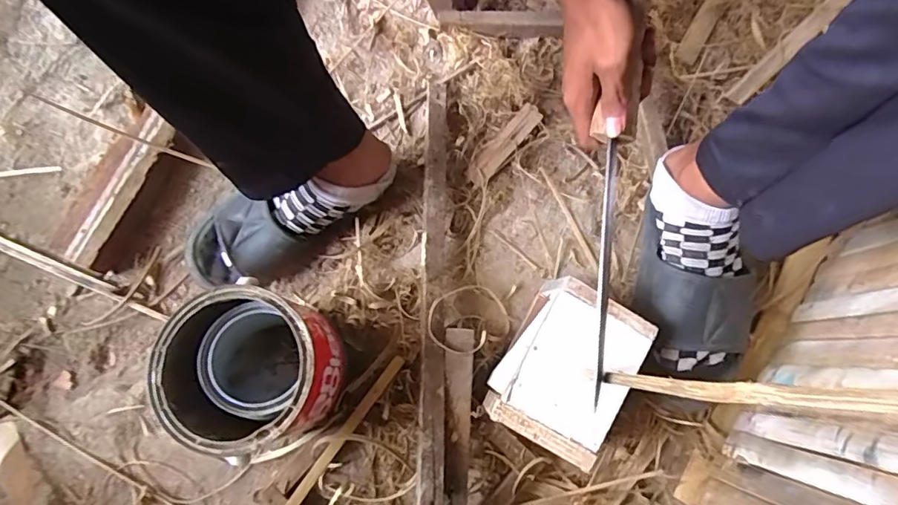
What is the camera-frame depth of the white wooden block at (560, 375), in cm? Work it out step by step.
Edge pixels: (614, 300), (533, 442)
Actual size across the view ≈ 17.6 cm
Apparent size = sqrt((614 - 533)^2 + (442 - 300)^2) = 163 px
Focal length ≈ 520 px
Depth = focal length * actual size / apparent size = 520 * 17.6 / 163 = 56.1 cm
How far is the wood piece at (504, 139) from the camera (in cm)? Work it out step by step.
Edge pixels: (535, 106), (471, 182)
Actual size across the view ≈ 13.1 cm
Apparent size = sqrt((535 - 471)^2 + (182 - 106)^2) = 99 px
Depth = focal length * actual size / apparent size = 520 * 13.1 / 99 = 68.8 cm
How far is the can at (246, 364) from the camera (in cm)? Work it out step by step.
Edge pixels: (147, 374), (345, 374)
Actual size across the view ≈ 21.0 cm
Apparent size = 345 - 147 = 198 px
Depth = focal length * actual size / apparent size = 520 * 21.0 / 198 = 55.2 cm
